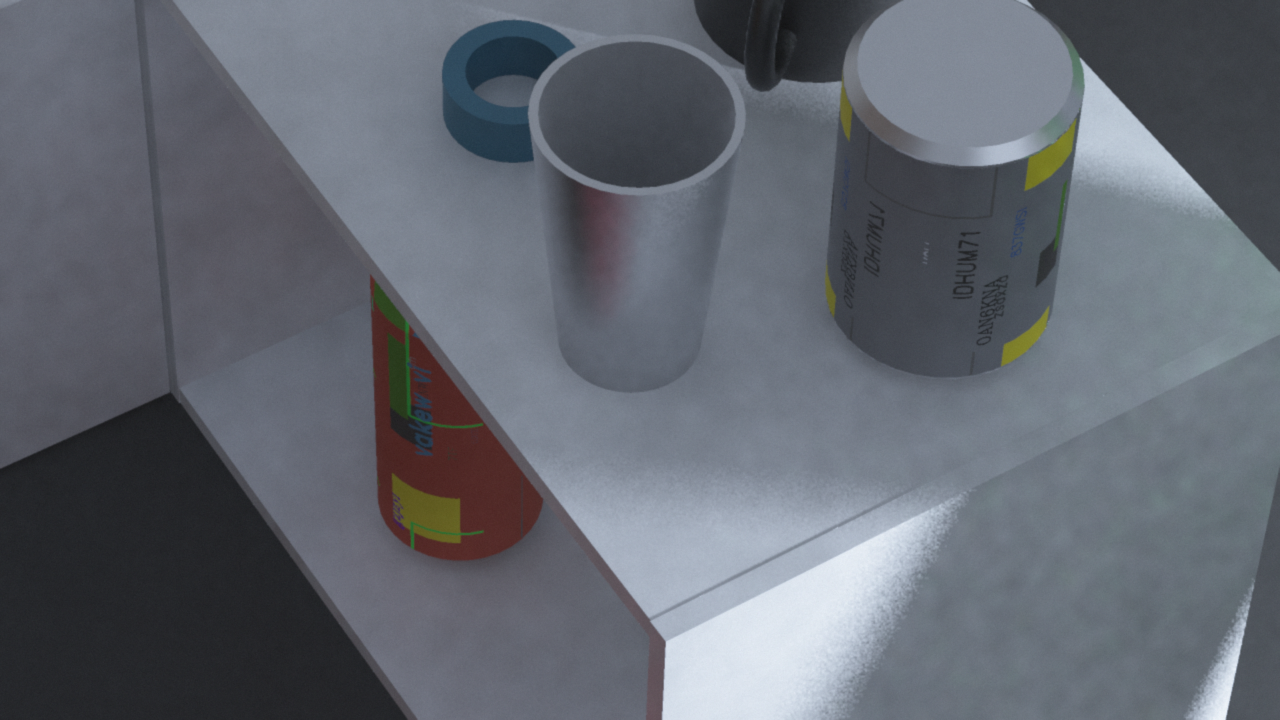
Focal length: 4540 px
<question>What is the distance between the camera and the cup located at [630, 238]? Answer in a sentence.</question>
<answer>From where the picture was taken, the cup located at [630, 238] is about 1.37 m away.</answer>
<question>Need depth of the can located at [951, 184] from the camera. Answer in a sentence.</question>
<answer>In camera coordinates, the can located at [951, 184] has a depth of 1.37 m.</answer>
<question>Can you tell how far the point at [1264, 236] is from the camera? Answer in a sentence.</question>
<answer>Along the camera's viewing axis, the point at [1264, 236] is 1.82 m out.</answer>
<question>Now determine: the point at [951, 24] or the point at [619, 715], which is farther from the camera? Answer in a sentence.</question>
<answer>Of the point at [951, 24] and the point at [619, 715], the camera is farther from the point at [619, 715].</answer>
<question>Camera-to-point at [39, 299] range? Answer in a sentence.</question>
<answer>Seen from the camera, the point at [39, 299] lies at a depth of 1.67 m.</answer>
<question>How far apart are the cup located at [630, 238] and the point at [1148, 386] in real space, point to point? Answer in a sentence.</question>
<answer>Between the cup located at [630, 238] and the point at [1148, 386], the distance is 0.19 m.</answer>
